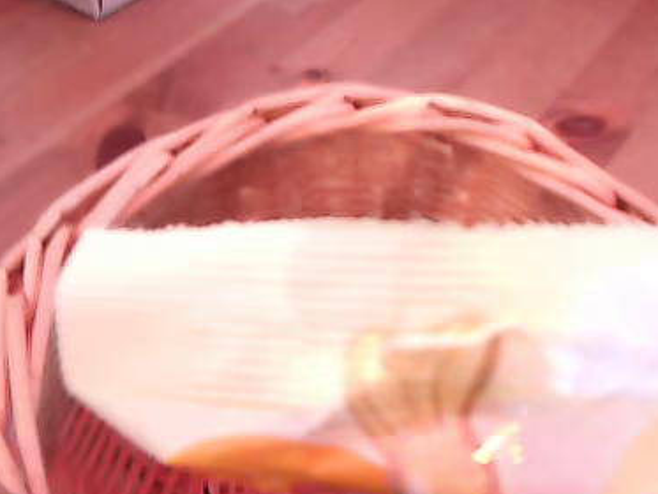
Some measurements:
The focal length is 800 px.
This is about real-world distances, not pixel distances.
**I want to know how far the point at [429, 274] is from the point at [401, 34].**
39.4cm

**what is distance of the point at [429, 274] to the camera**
9.2cm

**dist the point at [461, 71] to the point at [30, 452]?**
33.3cm

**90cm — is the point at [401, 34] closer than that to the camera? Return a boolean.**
True

